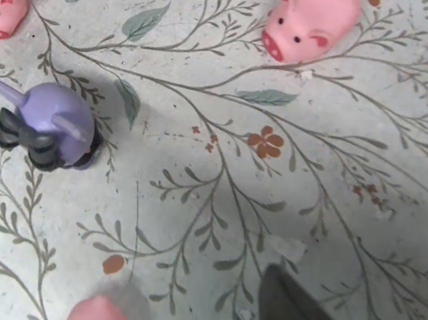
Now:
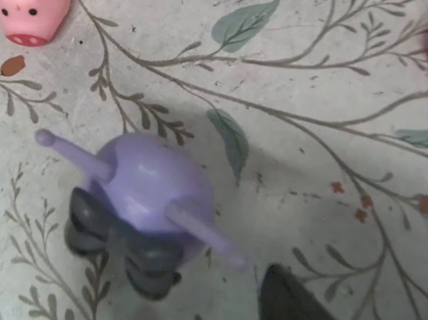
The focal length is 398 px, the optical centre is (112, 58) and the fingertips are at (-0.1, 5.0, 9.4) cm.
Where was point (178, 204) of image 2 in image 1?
[61, 115]
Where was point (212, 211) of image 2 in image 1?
[92, 130]
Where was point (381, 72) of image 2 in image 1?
[232, 54]
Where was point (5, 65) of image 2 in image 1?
out of view
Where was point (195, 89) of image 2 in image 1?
[107, 66]
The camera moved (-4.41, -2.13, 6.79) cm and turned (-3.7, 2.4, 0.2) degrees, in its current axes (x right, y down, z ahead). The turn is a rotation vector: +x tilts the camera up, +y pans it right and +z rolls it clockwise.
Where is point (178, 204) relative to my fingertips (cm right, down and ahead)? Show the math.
Match in image 1: (61, 115)
Lens distortion: small
With the camera's turn undone = (61, 115) rotated by (3.7, -2.4, -0.2) degrees = (45, 89)
Disparity in x = 45 - 178 = -133 px
Pixels from centre = 45 - 112 = -67 px
Depth = (focal length * move right - pixels from centre * move ahead) / disparity = (398 * (-4.41) - (-67) * 6.79) / (-133) = (-1755.18 - (-454.93)) / (-133) = -1300.25 / (-133) = 9.8 cm
Right of the camera ~ 1.6 cm
Down from the camera ~ 3.4 cm
Offset = (right, down, depth) - fingertips = (1.6, 3.4, 9.8) - (-0.1, 5.0, 9.4) = (1.7, -1.6, 0.4) cm
Would closing now pinch that exact spot? maybe
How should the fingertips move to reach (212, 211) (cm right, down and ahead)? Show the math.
Match in image 1: (92, 130)
Lens distortion: small
With the camera's turn undone = (92, 130) rotated by (3.7, -2.4, -0.2) degrees = (76, 104)
Disparity in x = 76 - 212 = -136 px
Pixels from centre = 76 - 112 = -36 px
Depth = (focal length * move right - pixels from centre * move ahead) / disparity = (398 * (-4.41) - (-36) * 6.79) / (-136) = (-1755.18 - (-244.44)) / (-136) = -1510.74 / (-136) = 11.1 cm
Right of the camera ~ 2.8 cm
Down from the camera ~ 4.0 cm
Offset = (right, down, depth) - fingertips = (2.8, 4.0, 11.1) - (-0.1, 5.0, 9.4) = (2.9, -1.0, 1.7) cm
Would closing now pinch that exact spot? no
